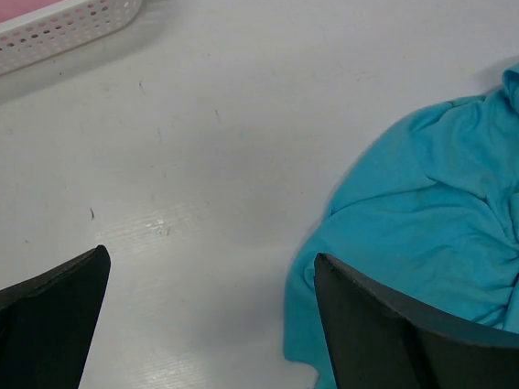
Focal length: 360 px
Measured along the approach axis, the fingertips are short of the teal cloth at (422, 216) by 15.8cm.
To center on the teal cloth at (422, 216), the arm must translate right.
